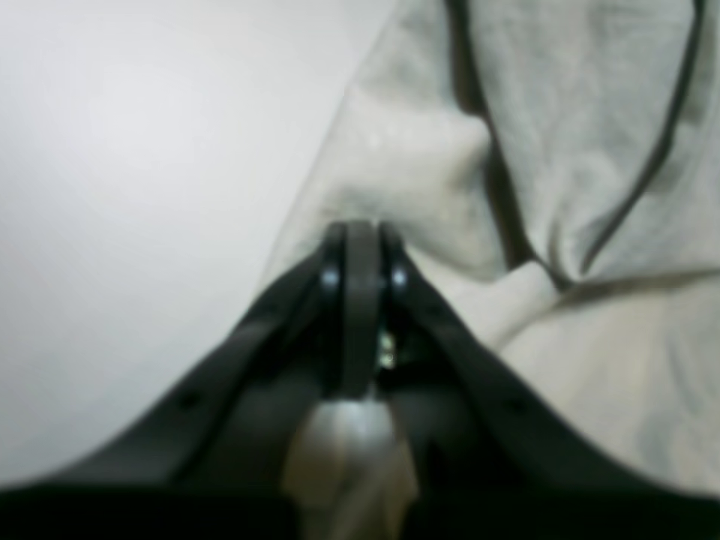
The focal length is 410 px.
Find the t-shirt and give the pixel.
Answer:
[576, 151]

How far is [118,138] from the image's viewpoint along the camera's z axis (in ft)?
0.394

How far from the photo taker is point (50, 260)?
0.115 meters

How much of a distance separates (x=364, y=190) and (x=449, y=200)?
28 millimetres

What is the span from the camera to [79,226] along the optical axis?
0.117 m

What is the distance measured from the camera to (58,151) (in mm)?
115

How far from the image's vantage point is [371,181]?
0.409ft

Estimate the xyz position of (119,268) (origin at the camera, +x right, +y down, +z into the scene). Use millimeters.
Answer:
(-73, 0, 121)

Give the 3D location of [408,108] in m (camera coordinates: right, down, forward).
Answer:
(0.015, -0.051, 0.129)

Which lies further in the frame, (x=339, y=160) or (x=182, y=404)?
(x=339, y=160)

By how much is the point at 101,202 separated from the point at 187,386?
8.3cm

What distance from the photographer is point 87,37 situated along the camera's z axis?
117 mm

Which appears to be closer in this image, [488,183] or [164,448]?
[164,448]

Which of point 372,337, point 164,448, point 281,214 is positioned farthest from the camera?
point 281,214

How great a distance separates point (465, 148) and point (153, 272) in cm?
10.4

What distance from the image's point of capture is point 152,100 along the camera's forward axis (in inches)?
4.83

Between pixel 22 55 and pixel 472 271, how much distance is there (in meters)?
0.147

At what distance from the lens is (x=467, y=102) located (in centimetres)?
13.2
